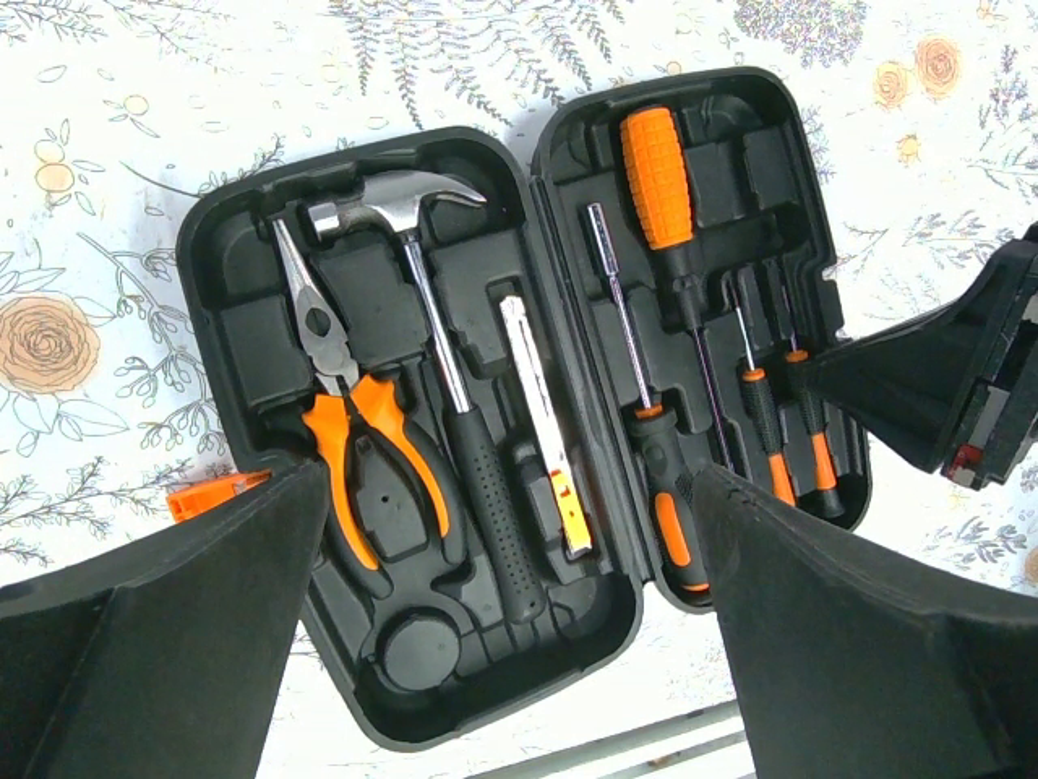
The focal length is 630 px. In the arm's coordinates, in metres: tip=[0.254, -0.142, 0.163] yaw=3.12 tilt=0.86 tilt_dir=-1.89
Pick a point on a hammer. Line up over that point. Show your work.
Hammer: pixel (394, 195)
Going straight down, the gripper lands at: (414, 421)
Gap right in the image ≈ -0.009 m
Gap up in the image ≈ 0.094 m
Image right, in the arm's axes = (cos(yaw), sin(yaw)) = (cos(3.12), sin(3.12)) = (-1.000, 0.022)
Image up, in the arm's axes = (-sin(yaw), cos(yaw)) = (-0.022, -1.000)
Move = gap right * image right + gap up * image up = -0.009 * (-1.000, 0.022) + 0.094 * (-0.022, -1.000) = (0.007, -0.094) m
New position = tip + move = (0.254, -0.142) + (0.007, -0.094) = (0.261, -0.236) m
Distance to move = sqrt(0.007^2 + (-0.094)^2) = 0.094 m
Lined up before moving (within 0.02 m)? 0.094 >= 0.02, so no
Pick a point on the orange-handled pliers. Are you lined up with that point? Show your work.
Orange-handled pliers: pixel (368, 398)
Going straight down, the gripper lands at: (414, 421)
Gap right in the image ≈ -0.020 m
Gap up in the image ≈ 0.011 m
Image right, in the arm's axes = (cos(yaw), sin(yaw)) = (cos(3.12), sin(3.12)) = (-1.000, 0.022)
Image up, in the arm's axes = (-sin(yaw), cos(yaw)) = (-0.022, -1.000)
Move = gap right * image right + gap up * image up = -0.020 * (-1.000, 0.022) + 0.011 * (-0.022, -1.000) = (0.020, -0.011) m
New position = tip + move = (0.254, -0.142) + (0.020, -0.011) = (0.274, -0.153) m
Distance to move = sqrt(0.020^2 + (-0.011)^2) = 0.023 m
Lined up (within 0.02 m)? 0.023 >= 0.02, so no
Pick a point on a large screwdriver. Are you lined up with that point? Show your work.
Large screwdriver: pixel (654, 426)
Going straight down, the gripper lands at: (414, 421)
Gap right in the image ≈ 0.113 m
Gap up in the image ≈ -0.005 m
Image right, in the arm's axes = (cos(yaw), sin(yaw)) = (cos(3.12), sin(3.12)) = (-1.000, 0.022)
Image up, in the arm's axes = (-sin(yaw), cos(yaw)) = (-0.022, -1.000)
Move = gap right * image right + gap up * image up = 0.113 * (-1.000, 0.022) + (-0.005) * (-0.022, -1.000) = (-0.113, 0.007) m
New position = tip + move = (0.254, -0.142) + (-0.113, 0.007) = (0.141, -0.135) m
Distance to move = sqrt((-0.113)^2 + 0.007^2) = 0.113 m
Lined up (within 0.02 m)? 0.113 >= 0.02, so no
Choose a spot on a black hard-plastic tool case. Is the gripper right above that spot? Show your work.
Black hard-plastic tool case: pixel (763, 228)
Going straight down, the gripper lands at: (414, 421)
Gap right in the image ≈ 0.179 m
Gap up in the image ≈ 0.095 m
Image right, in the arm's axes = (cos(yaw), sin(yaw)) = (cos(3.12), sin(3.12)) = (-1.000, 0.022)
Image up, in the arm's axes = (-sin(yaw), cos(yaw)) = (-0.022, -1.000)
Move = gap right * image right + gap up * image up = 0.179 * (-1.000, 0.022) + 0.095 * (-0.022, -1.000) = (-0.181, -0.091) m
New position = tip + move = (0.254, -0.142) + (-0.181, -0.091) = (0.073, -0.233) m
Distance to move = sqrt((-0.181)^2 + (-0.091)^2) = 0.203 m
Lined up (within 0.02 m)? 0.203 >= 0.02, so no
